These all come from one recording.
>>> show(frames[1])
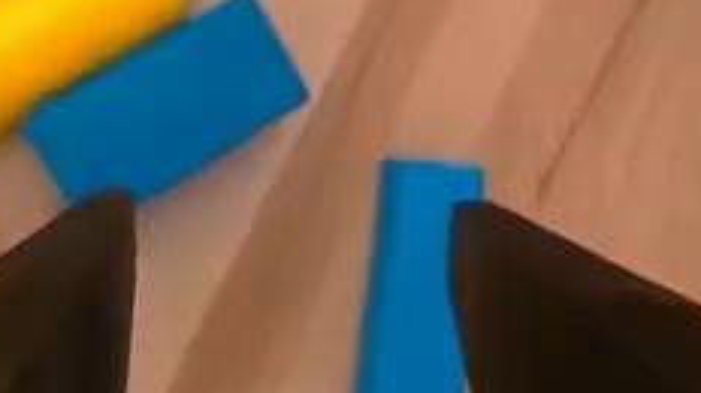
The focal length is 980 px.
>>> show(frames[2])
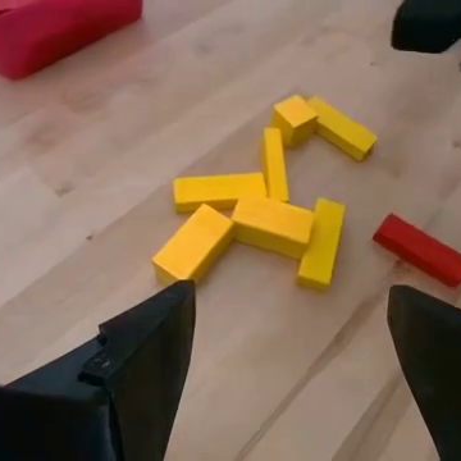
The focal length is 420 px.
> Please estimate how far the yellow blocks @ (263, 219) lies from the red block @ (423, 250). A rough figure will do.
about 13 centimeters
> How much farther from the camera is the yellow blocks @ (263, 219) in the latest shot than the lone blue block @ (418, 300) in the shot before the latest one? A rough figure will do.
7 centimeters
